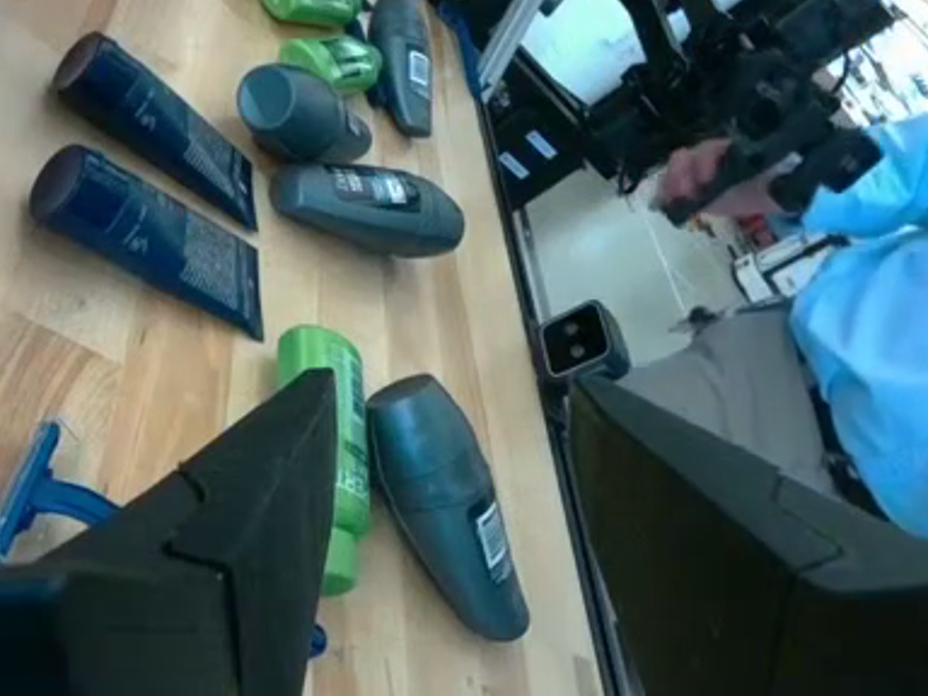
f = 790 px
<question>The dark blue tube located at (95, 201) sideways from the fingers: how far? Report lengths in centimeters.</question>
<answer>left: 9.9</answer>
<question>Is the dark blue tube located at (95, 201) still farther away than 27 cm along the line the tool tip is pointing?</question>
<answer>no</answer>
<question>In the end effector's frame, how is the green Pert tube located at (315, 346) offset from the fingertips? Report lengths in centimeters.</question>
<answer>left: 3.6, down: 7.0, forward: 16.5</answer>
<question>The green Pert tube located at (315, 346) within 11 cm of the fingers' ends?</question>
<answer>no</answer>
